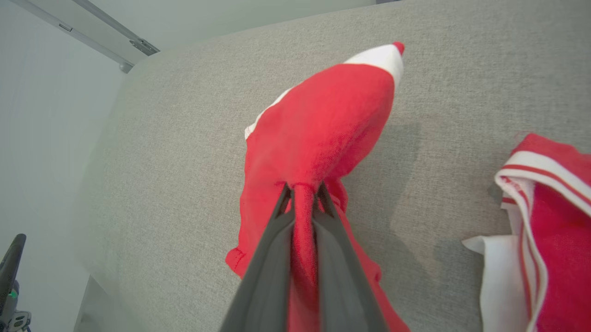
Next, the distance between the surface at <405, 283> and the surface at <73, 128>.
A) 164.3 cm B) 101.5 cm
B
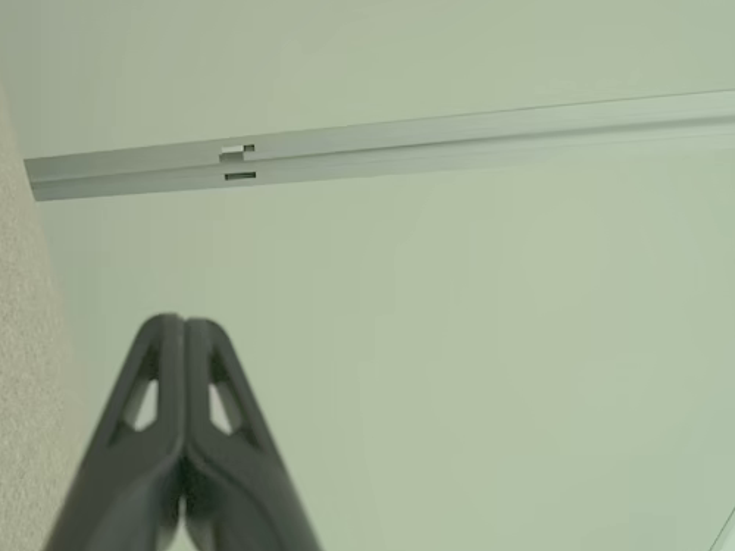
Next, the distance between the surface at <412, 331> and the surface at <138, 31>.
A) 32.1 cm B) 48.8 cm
B
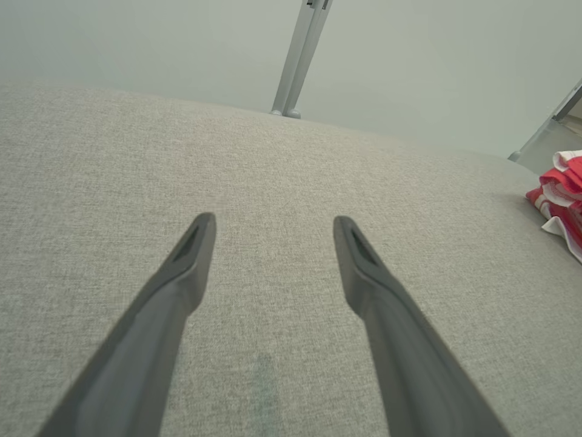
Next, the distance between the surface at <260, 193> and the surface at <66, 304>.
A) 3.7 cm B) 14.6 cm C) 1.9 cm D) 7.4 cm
B
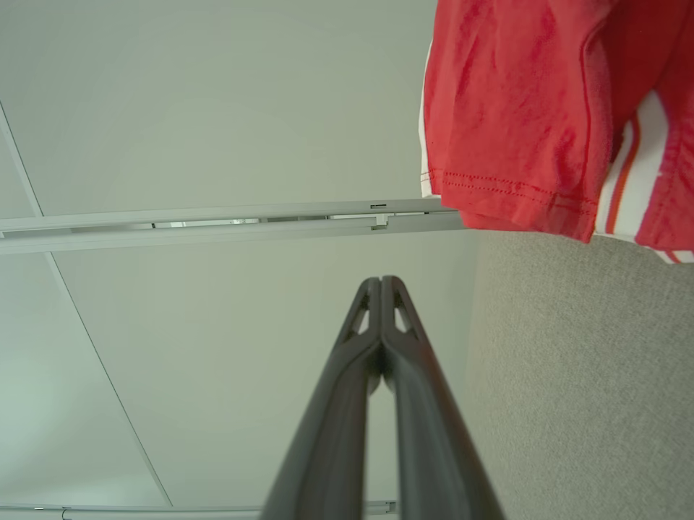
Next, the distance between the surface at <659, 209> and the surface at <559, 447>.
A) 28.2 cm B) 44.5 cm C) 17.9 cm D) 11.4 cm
C
